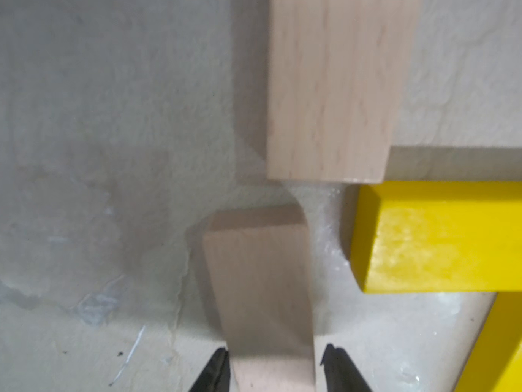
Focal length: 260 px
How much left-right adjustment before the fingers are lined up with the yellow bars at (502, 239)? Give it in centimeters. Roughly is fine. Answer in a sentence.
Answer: To line the gripper up with the yellow bars at (502, 239), it needs to move 6 cm to the right.
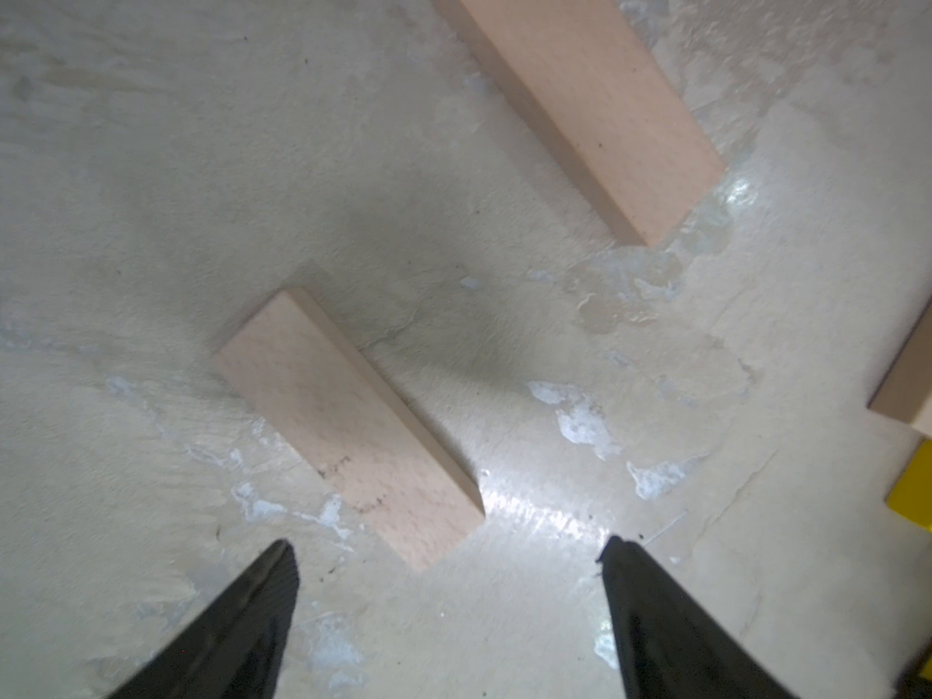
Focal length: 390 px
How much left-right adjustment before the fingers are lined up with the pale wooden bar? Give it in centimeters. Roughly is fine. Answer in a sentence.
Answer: To line the gripper up with the pale wooden bar, it needs to move 4 cm to the left.
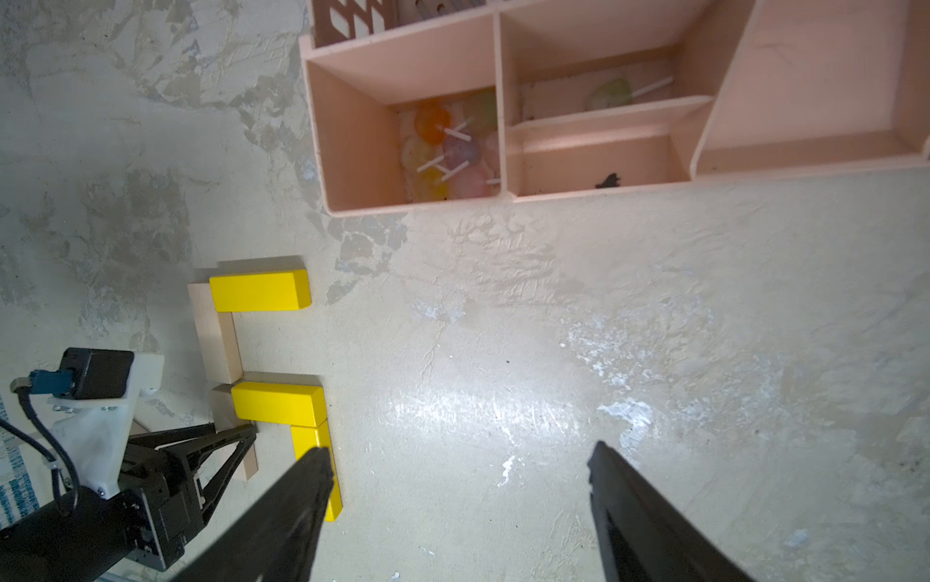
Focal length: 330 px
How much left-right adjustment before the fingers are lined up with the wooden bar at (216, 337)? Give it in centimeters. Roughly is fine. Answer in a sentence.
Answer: To line the gripper up with the wooden bar at (216, 337), it needs to move 23 cm to the left.
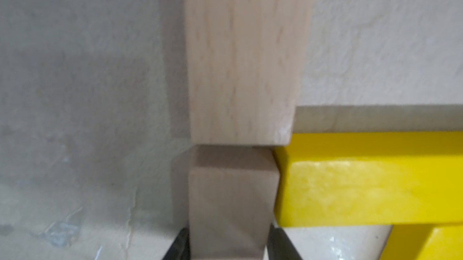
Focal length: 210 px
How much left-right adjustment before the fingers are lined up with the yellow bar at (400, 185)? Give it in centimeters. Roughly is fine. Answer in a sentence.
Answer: To line the gripper up with the yellow bar at (400, 185), it needs to move 5 cm to the right.
